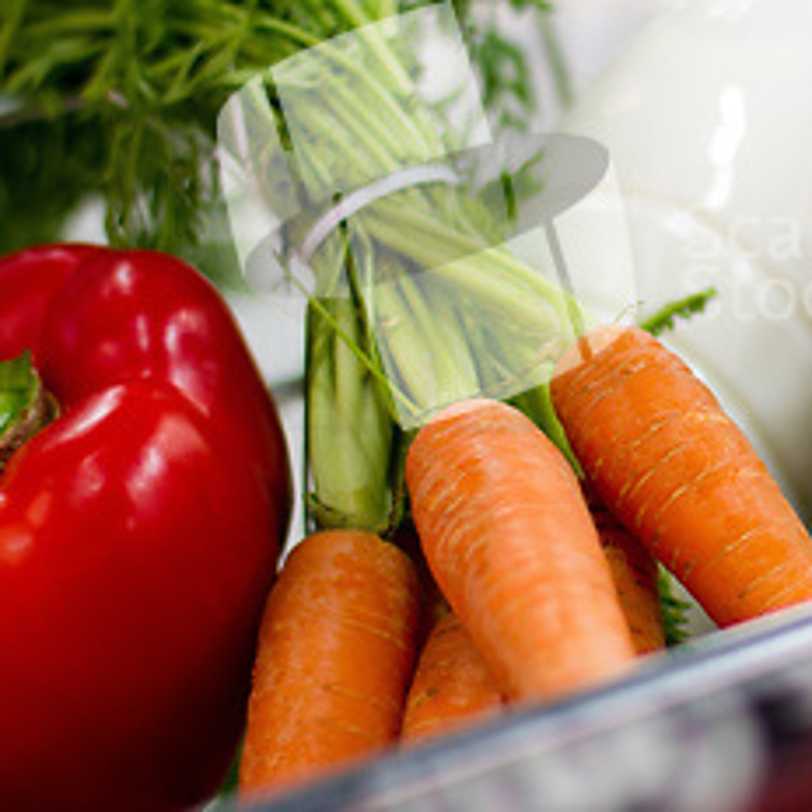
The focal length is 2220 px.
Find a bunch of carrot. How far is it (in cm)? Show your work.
Position in the image: (523, 565)
Opposite edges: (250, 712), (747, 439)
Apparent span = √((747 − 250)² + (712 − 439)²) = 567 px
Real span ≈ 8.4 cm
Depth = focal length × real span / apparent span = 2220 × 8.4 / 567 = 32.9 cm
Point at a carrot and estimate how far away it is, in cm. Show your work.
Position in the image: (684, 477)
Opposite edges: (575, 348), (789, 603)
Apparent span = √((789 − 575)² + (603 − 348)²) = 333 px
Real span ≈ 5.0 cm
Depth = focal length × real span / apparent span = 2220 × 5.0 / 333 = 33.3 cm
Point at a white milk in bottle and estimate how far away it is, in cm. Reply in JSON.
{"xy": [803, 99], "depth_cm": 40.4}
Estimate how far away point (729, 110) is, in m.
0.399
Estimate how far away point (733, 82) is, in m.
0.403
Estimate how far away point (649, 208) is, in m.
0.387
